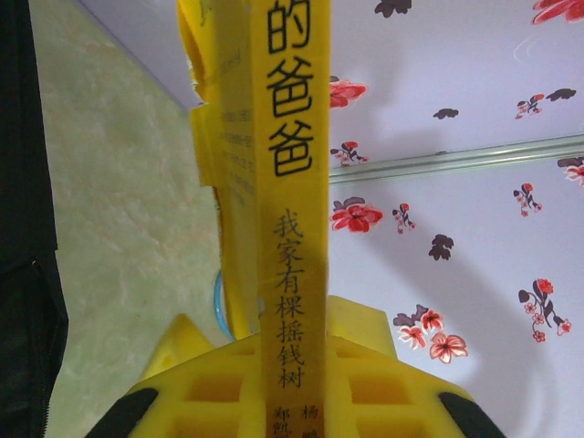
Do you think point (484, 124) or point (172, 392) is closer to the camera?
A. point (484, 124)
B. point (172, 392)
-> B
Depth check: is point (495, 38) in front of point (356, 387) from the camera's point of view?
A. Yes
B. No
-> B
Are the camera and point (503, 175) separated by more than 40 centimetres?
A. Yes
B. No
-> A
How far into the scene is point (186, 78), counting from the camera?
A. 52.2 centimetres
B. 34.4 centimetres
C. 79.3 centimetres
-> A
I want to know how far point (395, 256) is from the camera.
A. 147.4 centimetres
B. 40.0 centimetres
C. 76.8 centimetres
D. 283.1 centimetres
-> C
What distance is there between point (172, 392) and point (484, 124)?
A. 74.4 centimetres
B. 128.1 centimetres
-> A
